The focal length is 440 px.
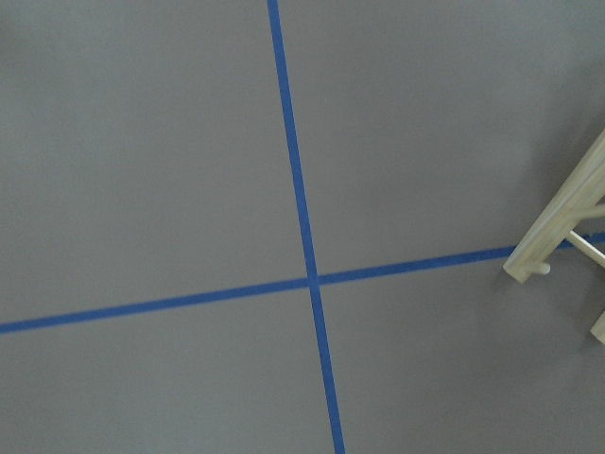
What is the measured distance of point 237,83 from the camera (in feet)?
1.559

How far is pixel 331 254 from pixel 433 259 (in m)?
0.106

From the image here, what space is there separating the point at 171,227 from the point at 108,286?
96 millimetres

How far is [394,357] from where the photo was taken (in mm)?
458

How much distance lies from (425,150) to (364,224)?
3.95 inches

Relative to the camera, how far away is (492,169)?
45.5 cm

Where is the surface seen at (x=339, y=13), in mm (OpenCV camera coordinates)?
(39, -226, 462)

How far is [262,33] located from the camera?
0.473 meters

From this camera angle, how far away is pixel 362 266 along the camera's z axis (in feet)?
1.520

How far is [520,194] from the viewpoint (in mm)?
452

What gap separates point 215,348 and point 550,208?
370 millimetres

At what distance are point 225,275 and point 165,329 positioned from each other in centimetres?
8.8

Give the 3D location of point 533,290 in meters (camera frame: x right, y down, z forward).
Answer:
(0.236, 0.063, 0.448)

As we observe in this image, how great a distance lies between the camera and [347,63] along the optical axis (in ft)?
1.519

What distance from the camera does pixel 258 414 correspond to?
46.7 centimetres

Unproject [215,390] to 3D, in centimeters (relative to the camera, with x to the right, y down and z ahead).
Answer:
(-9.4, 17.3, 47.1)

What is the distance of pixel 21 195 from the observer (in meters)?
0.493

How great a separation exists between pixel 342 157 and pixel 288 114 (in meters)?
0.074
